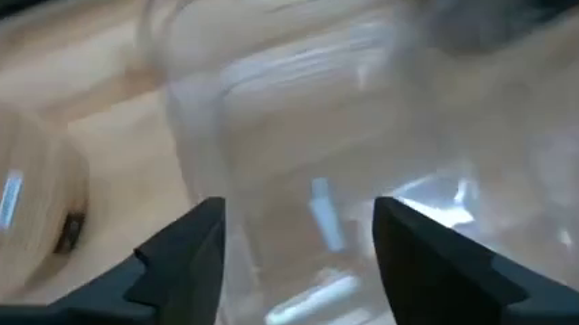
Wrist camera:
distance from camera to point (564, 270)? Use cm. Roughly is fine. 31 cm
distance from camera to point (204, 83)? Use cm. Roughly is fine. 32 cm
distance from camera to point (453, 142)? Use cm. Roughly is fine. 32 cm
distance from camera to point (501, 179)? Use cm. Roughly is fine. 31 cm
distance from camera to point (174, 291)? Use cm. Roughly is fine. 6 cm
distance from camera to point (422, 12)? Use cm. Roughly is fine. 33 cm
